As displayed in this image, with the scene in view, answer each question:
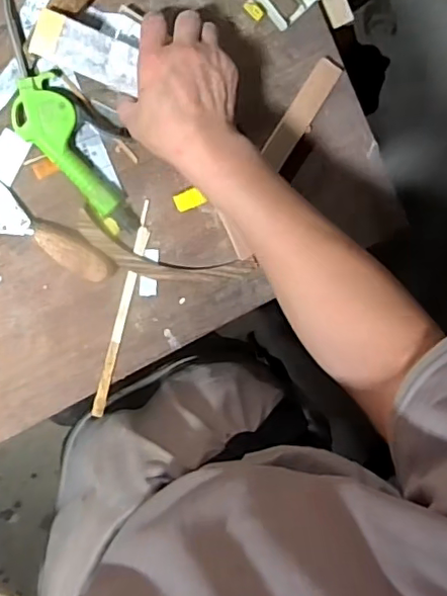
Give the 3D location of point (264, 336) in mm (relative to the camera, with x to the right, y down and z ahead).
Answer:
(49, 46, 703)

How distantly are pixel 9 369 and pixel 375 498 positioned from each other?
1.274 ft

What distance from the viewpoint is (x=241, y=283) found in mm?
579

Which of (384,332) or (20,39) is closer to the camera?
(384,332)

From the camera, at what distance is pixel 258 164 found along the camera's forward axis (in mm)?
434

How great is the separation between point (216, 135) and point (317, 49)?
7.47 inches

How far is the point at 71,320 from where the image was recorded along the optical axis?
0.549 metres

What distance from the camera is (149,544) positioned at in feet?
1.221

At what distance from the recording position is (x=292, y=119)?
1.785ft

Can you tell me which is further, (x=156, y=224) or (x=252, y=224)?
(x=156, y=224)

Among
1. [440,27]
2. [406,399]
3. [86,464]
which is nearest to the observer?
[406,399]

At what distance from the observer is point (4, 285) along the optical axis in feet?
1.740

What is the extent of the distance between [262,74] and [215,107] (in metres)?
0.126

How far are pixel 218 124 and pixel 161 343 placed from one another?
9.23 inches

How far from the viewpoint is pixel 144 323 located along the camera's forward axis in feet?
1.849

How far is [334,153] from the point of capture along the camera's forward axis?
572 millimetres

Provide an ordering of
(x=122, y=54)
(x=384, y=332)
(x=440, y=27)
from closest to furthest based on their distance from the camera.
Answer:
(x=384, y=332) → (x=122, y=54) → (x=440, y=27)

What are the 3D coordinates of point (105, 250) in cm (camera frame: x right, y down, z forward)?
(-11.4, -4.6, 53.5)

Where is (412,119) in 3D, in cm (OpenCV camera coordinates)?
(51.1, -48.8, 155.8)

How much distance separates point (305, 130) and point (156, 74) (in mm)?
177

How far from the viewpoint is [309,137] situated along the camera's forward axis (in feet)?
1.844

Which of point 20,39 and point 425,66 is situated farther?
point 425,66

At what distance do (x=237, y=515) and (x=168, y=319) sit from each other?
0.859 feet
